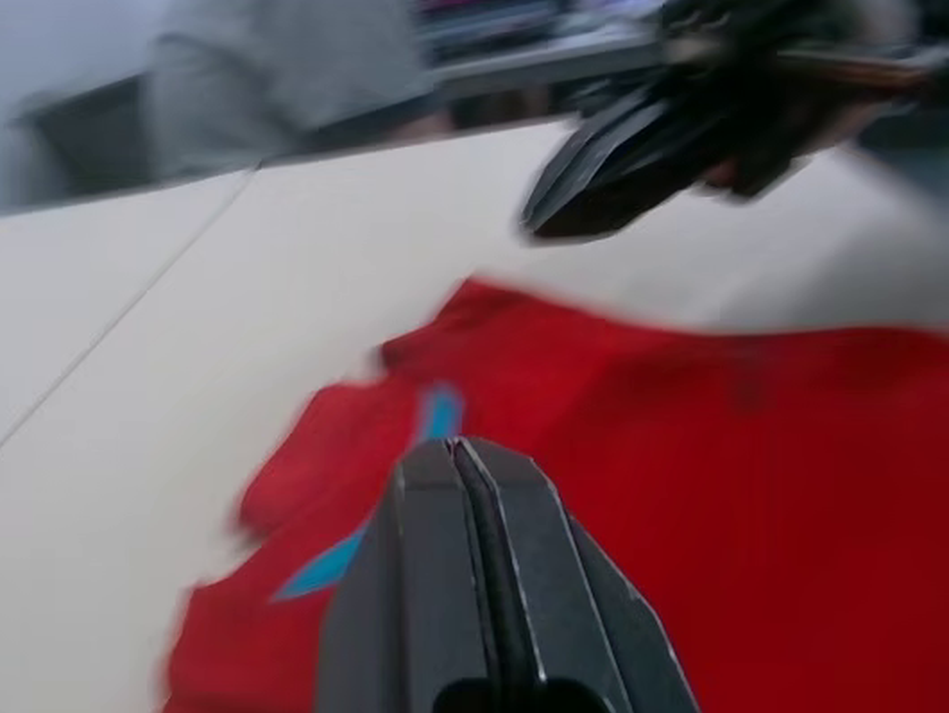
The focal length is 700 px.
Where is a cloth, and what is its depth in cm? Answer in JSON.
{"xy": [287, 65], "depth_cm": 81.6}
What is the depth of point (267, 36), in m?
0.81
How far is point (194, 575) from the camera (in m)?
0.21
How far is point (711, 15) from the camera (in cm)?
19.2
